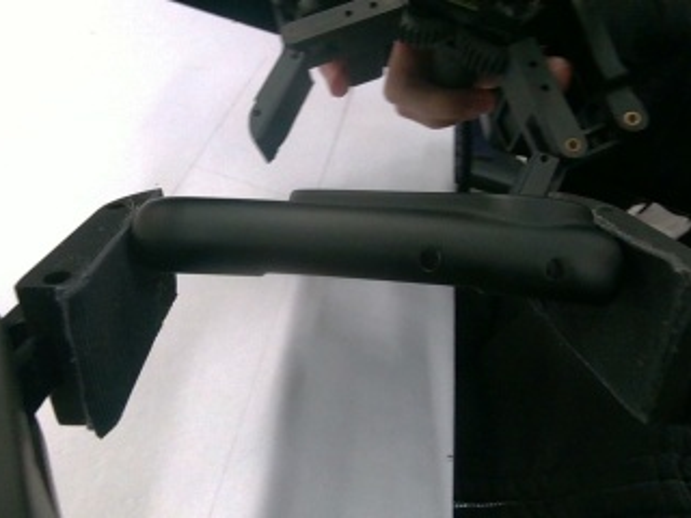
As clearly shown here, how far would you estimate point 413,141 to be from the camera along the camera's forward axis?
43.5 cm

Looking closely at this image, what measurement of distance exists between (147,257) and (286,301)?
19.5cm

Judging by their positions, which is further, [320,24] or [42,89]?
[42,89]

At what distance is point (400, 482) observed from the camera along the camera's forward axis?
0.748 feet

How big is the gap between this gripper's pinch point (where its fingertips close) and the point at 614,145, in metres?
0.12

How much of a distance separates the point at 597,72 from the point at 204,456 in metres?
0.22

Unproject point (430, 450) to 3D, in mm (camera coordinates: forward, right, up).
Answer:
(244, 44, -99)

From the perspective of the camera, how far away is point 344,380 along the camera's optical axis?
0.842 feet

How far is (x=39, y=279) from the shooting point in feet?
0.23

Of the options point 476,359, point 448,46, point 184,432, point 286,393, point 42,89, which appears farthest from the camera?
point 42,89

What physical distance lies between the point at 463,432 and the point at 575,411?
0.190ft

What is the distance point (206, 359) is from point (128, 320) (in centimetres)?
16.4

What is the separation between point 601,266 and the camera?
0.08 meters

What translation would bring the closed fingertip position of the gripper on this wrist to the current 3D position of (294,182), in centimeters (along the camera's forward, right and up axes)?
(24.5, -3.8, 5.3)

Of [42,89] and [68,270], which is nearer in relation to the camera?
[68,270]

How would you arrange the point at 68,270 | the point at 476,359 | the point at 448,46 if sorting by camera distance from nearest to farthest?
the point at 68,270 < the point at 448,46 < the point at 476,359

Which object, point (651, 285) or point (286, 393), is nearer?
point (651, 285)

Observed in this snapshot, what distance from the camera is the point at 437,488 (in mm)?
231

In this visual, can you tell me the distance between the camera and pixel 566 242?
8.2 centimetres

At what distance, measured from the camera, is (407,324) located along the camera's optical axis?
0.29 meters

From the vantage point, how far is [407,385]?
0.27m

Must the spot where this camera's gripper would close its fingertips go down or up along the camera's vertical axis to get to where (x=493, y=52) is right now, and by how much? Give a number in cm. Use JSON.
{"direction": "up", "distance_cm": 7.2}

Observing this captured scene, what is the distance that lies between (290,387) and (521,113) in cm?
16.8

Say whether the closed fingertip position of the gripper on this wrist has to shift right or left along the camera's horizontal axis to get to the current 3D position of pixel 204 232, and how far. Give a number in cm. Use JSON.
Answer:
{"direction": "left", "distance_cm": 2.5}

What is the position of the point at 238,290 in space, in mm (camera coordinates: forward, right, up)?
(276, -64, -19)

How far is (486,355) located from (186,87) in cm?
32.4

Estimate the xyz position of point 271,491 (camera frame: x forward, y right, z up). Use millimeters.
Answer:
(209, -34, -105)
